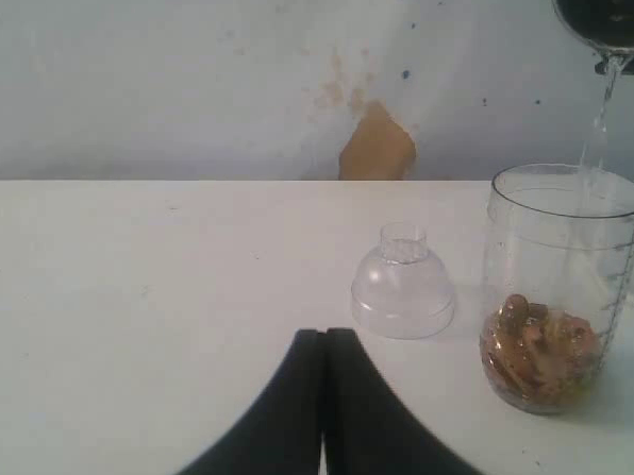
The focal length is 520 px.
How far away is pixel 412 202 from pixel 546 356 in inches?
11.26

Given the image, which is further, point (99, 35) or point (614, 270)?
point (99, 35)

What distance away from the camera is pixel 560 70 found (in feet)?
1.771

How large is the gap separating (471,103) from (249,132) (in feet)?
0.819

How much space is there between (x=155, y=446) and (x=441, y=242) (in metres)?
0.286

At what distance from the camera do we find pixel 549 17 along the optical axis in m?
0.513

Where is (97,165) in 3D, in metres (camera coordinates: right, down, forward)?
(-0.268, -0.089, 0.641)

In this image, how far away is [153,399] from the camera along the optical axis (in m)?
0.316

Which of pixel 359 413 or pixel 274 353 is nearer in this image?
pixel 359 413

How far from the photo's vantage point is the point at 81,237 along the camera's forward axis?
50.3cm

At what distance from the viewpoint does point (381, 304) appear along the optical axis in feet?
1.173

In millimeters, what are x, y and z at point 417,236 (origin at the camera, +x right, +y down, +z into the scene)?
(75, -1, 389)

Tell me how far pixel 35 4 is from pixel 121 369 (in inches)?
16.73

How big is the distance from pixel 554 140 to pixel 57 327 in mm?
519

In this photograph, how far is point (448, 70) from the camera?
547 millimetres

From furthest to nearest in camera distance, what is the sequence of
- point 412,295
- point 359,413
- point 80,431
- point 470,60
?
point 470,60 → point 412,295 → point 80,431 → point 359,413

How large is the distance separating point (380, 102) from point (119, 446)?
42.3 cm

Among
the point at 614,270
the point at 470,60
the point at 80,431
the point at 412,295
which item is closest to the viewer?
the point at 614,270

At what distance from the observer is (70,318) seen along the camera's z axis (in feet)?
1.283

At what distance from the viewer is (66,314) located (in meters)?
0.395

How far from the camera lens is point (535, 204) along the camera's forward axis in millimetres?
273

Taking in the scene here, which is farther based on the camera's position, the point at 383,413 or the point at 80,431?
the point at 80,431

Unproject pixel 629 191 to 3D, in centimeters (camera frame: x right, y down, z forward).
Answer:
(15.0, -2.2, 25.4)
